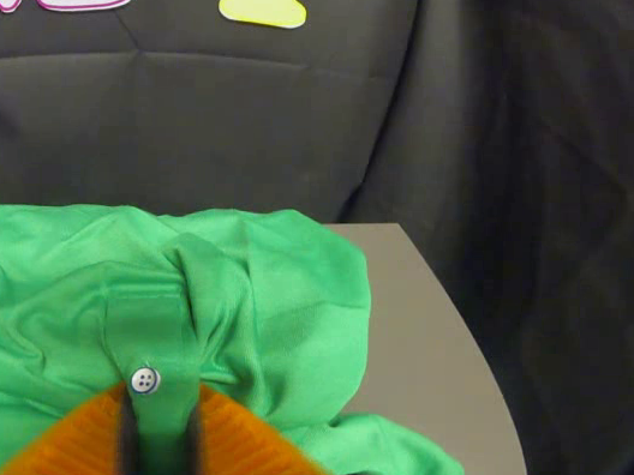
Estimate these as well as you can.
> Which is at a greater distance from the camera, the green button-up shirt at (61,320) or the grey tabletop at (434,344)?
the grey tabletop
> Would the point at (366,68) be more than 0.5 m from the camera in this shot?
yes
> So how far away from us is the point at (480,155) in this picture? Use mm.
about 685 mm
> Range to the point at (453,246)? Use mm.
about 779 mm
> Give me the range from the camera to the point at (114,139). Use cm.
about 57.8 cm
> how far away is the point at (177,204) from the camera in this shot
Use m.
about 0.716 m
